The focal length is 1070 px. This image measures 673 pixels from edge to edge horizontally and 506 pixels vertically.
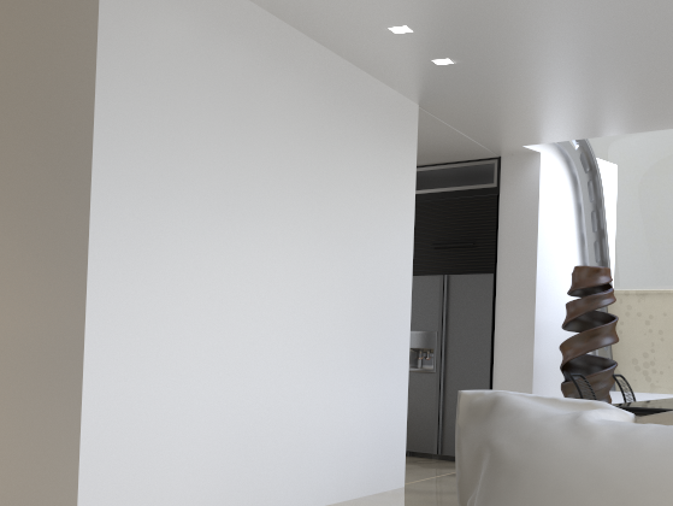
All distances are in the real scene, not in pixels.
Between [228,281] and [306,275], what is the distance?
2.99 feet

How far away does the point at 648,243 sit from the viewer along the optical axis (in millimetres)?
10337

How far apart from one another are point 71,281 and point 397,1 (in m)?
2.44

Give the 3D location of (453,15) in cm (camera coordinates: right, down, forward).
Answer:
(65, -133, 613)

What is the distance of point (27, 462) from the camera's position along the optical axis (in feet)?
15.5

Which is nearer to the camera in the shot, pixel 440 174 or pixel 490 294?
pixel 490 294

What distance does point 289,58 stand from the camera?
6405 millimetres

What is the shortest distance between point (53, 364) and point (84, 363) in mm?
170

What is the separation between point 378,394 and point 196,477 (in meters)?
2.35

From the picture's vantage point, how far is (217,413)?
18.5 feet

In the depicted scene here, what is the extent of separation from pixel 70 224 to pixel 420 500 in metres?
3.54

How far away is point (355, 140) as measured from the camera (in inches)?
285

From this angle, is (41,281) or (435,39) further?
(435,39)

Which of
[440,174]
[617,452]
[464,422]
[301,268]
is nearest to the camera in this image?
[617,452]

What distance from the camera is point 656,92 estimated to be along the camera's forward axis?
7656mm

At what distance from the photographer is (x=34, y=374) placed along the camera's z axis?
15.6ft

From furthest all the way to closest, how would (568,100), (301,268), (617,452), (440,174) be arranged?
(440,174) → (568,100) → (301,268) → (617,452)

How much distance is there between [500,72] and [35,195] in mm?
3584

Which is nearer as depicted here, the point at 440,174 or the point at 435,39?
the point at 435,39

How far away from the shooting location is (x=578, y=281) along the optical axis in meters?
9.21

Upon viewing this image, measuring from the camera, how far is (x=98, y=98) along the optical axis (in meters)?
4.79

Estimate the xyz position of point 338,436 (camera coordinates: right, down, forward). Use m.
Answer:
(0.02, 1.21, 6.96)

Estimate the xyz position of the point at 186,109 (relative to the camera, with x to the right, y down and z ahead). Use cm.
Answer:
(-76, -72, 541)
